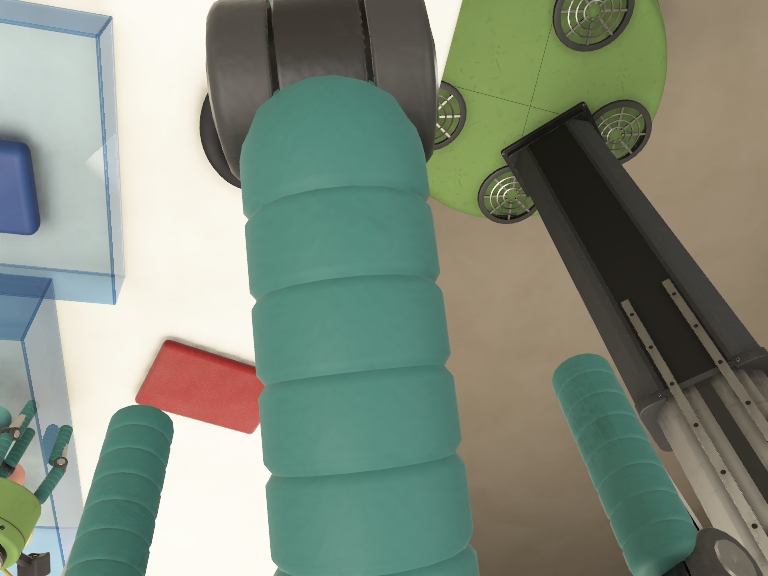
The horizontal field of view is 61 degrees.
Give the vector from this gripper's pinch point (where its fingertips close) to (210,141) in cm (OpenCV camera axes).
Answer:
(-14.3, -12.8, 43.1)

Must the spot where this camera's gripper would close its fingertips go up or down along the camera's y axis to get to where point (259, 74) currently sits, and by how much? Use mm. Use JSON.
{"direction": "up", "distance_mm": 17}

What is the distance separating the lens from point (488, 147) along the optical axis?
1243mm

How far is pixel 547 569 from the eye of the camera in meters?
2.835

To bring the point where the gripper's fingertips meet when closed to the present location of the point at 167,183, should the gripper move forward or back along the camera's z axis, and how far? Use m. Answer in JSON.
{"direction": "forward", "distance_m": 0.473}

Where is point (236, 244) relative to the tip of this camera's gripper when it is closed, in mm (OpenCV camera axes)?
(-141, -45, 523)

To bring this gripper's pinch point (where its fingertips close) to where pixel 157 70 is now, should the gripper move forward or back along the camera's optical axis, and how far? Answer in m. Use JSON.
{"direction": "forward", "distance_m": 0.407}

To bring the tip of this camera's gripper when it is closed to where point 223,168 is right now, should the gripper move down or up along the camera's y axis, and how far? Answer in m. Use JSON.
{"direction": "up", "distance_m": 0.108}

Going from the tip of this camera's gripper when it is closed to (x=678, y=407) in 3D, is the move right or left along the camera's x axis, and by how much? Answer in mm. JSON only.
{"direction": "right", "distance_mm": 340}

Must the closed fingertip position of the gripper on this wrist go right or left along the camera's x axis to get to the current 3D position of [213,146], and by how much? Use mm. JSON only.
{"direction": "left", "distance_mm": 141}

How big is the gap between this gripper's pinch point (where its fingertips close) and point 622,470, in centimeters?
6.2

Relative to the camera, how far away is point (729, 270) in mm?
1827

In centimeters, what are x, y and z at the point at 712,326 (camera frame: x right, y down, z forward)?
(38.9, 4.6, 77.8)

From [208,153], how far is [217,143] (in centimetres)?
1.2

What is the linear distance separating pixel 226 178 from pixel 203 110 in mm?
68

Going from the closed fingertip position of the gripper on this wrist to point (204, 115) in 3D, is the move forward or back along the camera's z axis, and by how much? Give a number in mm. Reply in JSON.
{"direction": "forward", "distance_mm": 413}

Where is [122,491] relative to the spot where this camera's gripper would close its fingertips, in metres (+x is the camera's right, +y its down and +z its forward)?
(-0.044, 0.037, -0.005)

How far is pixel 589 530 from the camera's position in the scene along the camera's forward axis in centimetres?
265.9

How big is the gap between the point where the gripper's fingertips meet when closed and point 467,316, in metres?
1.730
